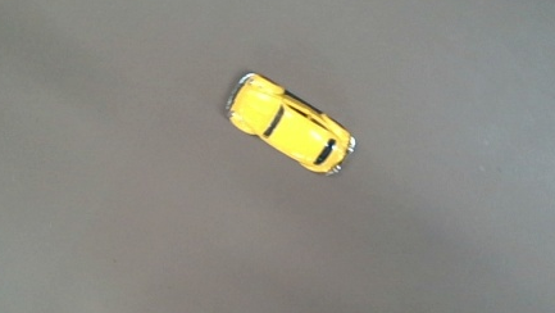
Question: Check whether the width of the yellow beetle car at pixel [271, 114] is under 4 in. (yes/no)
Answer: yes

